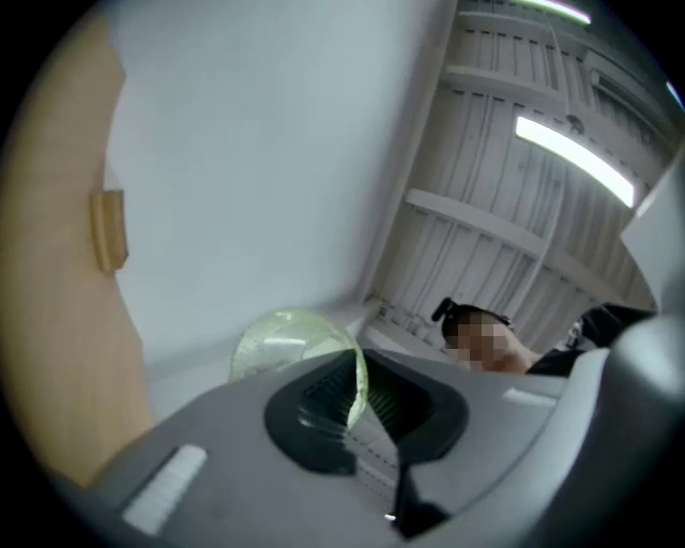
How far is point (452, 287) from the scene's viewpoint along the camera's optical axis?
1.439 meters

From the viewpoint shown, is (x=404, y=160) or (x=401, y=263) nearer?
(x=404, y=160)

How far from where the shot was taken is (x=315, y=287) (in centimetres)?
114.9

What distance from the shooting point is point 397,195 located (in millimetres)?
1277

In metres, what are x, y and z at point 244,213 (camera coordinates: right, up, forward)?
(-0.438, 0.235, 0.576)

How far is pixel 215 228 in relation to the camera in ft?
1.675

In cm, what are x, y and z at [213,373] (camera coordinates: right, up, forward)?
(-74.3, -55.8, 62.8)

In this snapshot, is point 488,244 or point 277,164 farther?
point 488,244

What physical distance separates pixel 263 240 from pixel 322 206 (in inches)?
14.85

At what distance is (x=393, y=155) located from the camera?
1102mm

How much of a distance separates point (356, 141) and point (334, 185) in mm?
308

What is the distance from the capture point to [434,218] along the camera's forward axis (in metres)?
1.445

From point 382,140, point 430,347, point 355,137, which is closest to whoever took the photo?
point 355,137

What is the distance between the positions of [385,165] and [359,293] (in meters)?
1.202

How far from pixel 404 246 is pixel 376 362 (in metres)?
1.698

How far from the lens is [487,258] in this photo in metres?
1.215

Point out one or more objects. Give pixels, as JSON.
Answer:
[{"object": "block", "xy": [108, 230]}, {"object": "mug", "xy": [282, 340]}]

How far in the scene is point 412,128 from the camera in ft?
3.467
